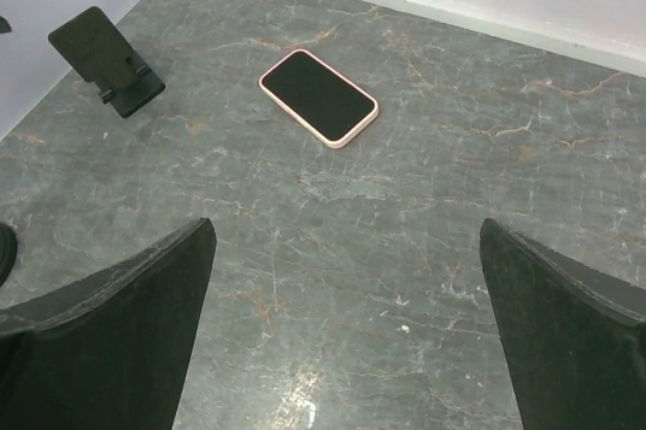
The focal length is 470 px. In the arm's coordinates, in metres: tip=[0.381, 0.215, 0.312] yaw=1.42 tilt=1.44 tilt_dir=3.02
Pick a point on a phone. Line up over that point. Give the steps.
Phone: at (332, 106)
Going straight down, the gripper lands at: (415, 380)
Offset right in the image ≈ -0.071 m
Offset up in the image ≈ 0.290 m
Image right, in the arm's axes = (cos(yaw), sin(yaw)) = (cos(1.42), sin(1.42)) = (0.150, 0.989)
Image up, in the arm's axes = (-sin(yaw), cos(yaw)) = (-0.989, 0.150)
Move = offset right × image right + offset up × image up = -0.071 × (0.150, 0.989) + 0.290 × (-0.989, 0.150) = (-0.297, -0.027) m
Target = tip + move = (0.381, 0.215) + (-0.297, -0.027) = (0.084, 0.188) m
Distance to move = √((-0.297)² + (-0.027)²) = 0.298 m
Lined up before the move (within 0.02 m)? 0.298 ≥ 0.02, so no
